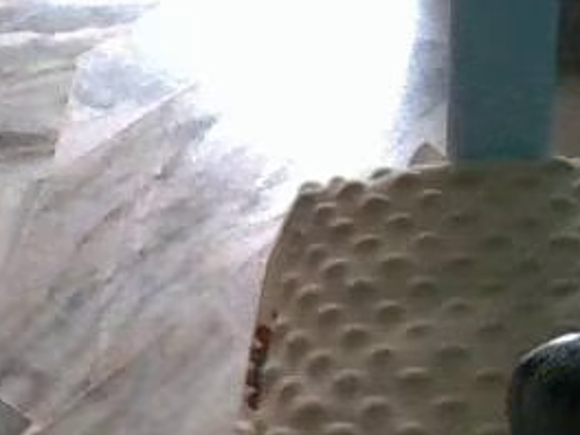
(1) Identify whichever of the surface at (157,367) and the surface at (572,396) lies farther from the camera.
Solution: surface at (157,367)
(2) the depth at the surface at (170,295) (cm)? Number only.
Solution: 88.9
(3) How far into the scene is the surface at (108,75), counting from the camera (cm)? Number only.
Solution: 122.3
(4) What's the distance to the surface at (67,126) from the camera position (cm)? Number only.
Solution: 113.0
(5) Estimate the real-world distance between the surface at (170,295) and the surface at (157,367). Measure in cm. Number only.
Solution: 9.3
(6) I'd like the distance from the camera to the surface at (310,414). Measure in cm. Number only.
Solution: 35.0
